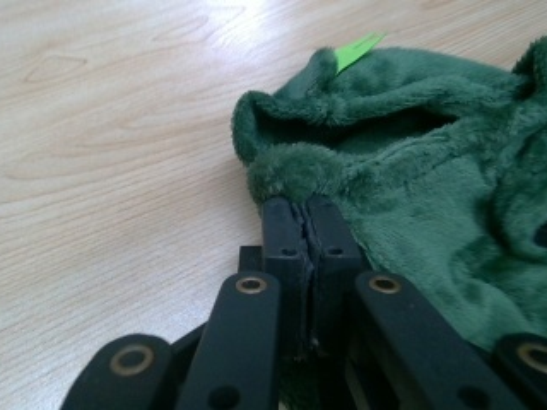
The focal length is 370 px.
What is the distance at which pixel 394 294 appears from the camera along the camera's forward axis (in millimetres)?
69

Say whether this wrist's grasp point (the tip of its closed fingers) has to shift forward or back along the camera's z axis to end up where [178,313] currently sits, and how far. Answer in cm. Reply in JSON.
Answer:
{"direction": "forward", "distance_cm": 2.5}

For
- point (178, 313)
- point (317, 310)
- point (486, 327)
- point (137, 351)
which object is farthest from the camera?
point (178, 313)

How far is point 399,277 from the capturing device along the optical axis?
0.243 ft

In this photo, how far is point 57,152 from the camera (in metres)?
0.163

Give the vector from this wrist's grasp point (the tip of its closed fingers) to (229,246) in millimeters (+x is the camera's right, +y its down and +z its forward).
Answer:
(-23, 10, 39)

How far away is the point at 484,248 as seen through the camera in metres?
0.132

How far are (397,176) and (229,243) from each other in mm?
70

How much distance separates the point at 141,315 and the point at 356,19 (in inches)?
8.26

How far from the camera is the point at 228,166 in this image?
17.1cm

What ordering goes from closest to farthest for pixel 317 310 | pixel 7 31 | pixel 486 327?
pixel 317 310, pixel 486 327, pixel 7 31

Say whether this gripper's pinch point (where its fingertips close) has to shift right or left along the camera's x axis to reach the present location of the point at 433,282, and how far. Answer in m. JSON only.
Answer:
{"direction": "right", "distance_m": 0.045}

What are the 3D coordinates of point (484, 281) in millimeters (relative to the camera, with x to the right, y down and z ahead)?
(71, 26, 127)

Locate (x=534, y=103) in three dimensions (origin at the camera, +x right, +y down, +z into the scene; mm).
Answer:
(91, -36, 133)

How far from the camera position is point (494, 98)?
13.7 cm

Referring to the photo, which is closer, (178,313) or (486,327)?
(486,327)

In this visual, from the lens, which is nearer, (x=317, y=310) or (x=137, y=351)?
(x=137, y=351)

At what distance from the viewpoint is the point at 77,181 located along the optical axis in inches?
6.23

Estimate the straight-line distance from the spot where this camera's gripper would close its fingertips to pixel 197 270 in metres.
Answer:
0.052

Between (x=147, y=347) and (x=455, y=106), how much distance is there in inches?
5.22

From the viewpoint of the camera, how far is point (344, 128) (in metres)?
0.155

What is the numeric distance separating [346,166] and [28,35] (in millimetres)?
191

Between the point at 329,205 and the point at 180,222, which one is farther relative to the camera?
the point at 180,222

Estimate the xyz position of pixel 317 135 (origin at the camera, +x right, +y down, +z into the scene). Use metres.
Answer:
(0.018, -0.029, 0.156)

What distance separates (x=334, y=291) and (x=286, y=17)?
0.646ft

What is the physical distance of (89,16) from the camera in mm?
206

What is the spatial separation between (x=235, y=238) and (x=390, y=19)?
0.179 metres
